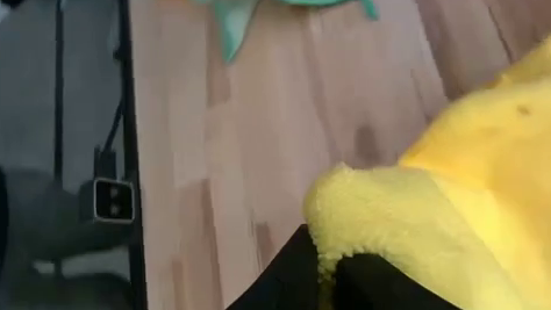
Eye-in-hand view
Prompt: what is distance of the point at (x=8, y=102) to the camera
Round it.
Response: 247 centimeters

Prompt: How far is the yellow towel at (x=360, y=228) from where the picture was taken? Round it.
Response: 9 centimeters

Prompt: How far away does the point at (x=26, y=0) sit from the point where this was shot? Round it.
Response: 68 centimeters

